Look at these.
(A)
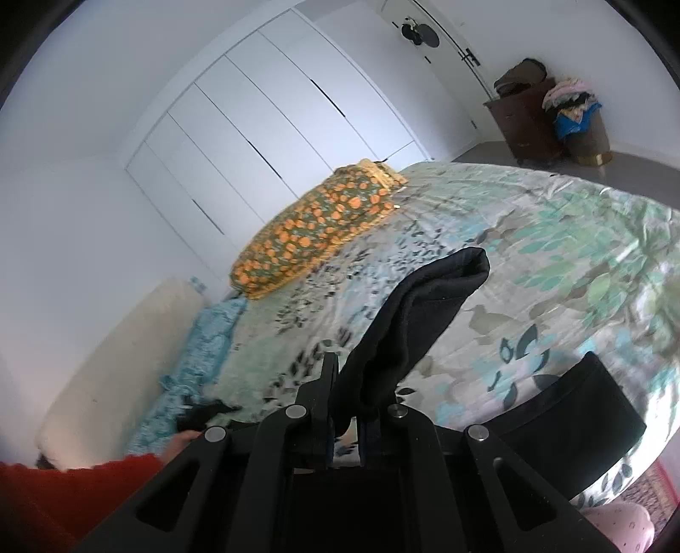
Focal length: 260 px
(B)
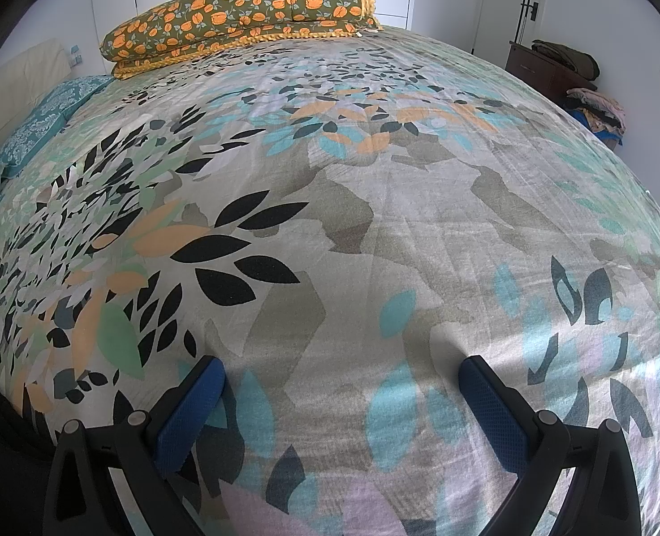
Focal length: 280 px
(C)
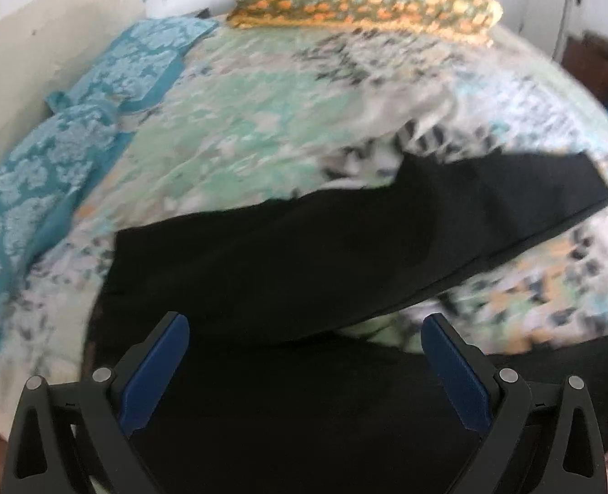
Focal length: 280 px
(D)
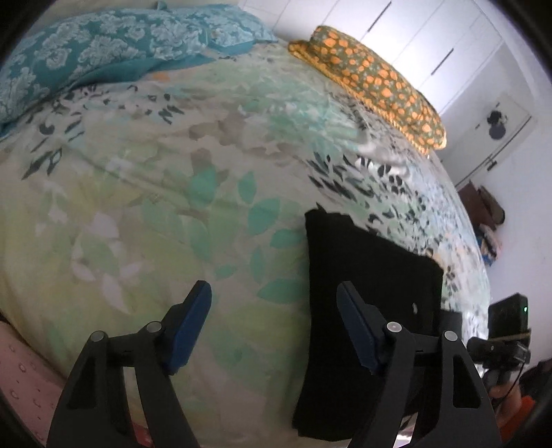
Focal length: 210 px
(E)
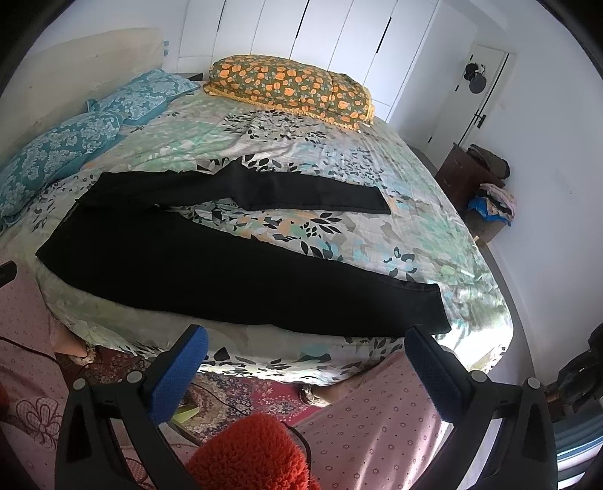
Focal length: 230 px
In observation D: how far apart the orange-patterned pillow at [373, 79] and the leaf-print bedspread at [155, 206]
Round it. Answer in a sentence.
It's about 4 feet.

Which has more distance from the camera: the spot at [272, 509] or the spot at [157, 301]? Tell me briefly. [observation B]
The spot at [157, 301], by depth.

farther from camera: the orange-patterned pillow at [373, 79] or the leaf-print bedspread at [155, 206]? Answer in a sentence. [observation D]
That would be the orange-patterned pillow.

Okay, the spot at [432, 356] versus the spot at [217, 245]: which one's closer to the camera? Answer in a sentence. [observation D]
It's the spot at [432, 356].

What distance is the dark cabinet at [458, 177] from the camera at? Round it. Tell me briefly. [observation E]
5 feet from the camera.

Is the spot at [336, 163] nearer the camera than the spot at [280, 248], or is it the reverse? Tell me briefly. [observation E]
The spot at [280, 248].

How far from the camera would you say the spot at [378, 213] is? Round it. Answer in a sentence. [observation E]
The camera is 2 feet from the spot at [378, 213].

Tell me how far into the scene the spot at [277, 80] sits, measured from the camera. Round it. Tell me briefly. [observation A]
Somewhere near 6 feet.

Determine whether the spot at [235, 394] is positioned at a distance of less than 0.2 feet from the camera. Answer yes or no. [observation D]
No.

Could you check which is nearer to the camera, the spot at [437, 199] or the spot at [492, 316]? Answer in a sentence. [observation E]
The nearer one is the spot at [492, 316].

